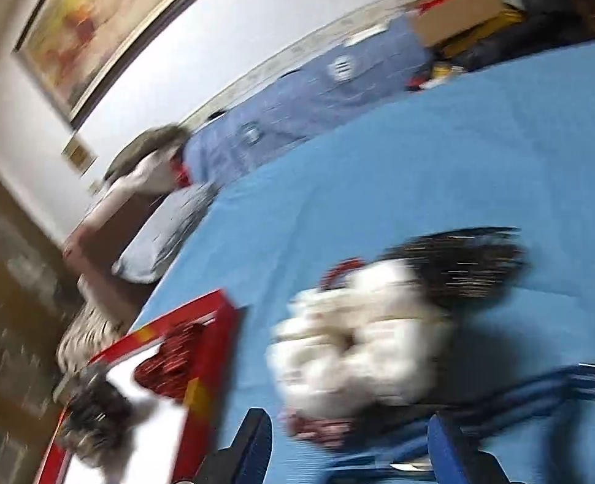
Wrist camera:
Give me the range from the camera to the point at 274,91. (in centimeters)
178.5 cm from the camera.
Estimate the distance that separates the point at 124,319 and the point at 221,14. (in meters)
The distance is about 1.726 m.
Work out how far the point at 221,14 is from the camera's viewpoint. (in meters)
Maybe 1.754 m.
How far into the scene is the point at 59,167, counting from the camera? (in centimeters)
Somewhere near 277.5 cm.
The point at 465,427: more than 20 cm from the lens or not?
no
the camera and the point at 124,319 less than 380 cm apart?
yes
